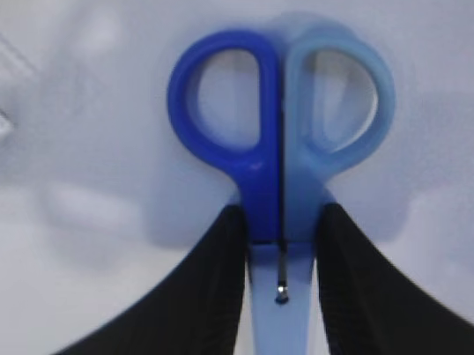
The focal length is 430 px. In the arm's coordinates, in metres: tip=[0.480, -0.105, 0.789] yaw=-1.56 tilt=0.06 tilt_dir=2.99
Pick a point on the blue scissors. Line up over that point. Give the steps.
Blue scissors: pixel (279, 139)
Going straight down, the gripper lands at: (278, 217)
Offset right in the image: about 0.000 m
Offset up in the image: about 0.028 m
Image right, in the arm's axes = (cos(yaw), sin(yaw)) = (cos(-1.56), sin(-1.56)) = (0.011, -1.000)
Image up, in the arm's axes = (-sin(yaw), cos(yaw)) = (1.000, 0.011)
Move = offset right * image right + offset up * image up = 0.000 * (0.011, -1.000) + 0.028 * (1.000, 0.011) = (0.028, 0.000) m
Goal = tip + move = (0.480, -0.105) + (0.028, 0.000) = (0.508, -0.105) m
Length of the move = sqrt(0.028^2 + 0.000^2) = 0.028 m
Lined up before moving (within 0.02 m)? 0.028 >= 0.02, so no
